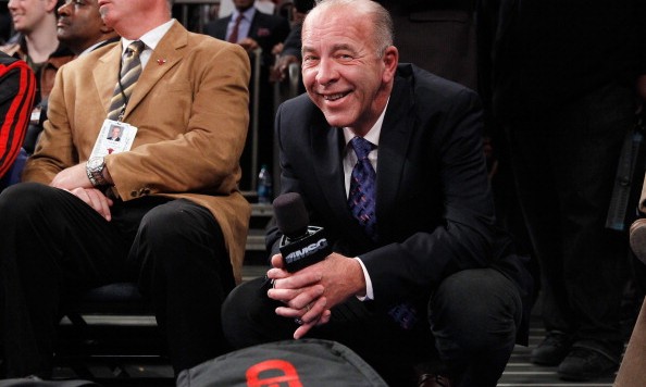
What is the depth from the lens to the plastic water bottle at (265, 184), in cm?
662.5
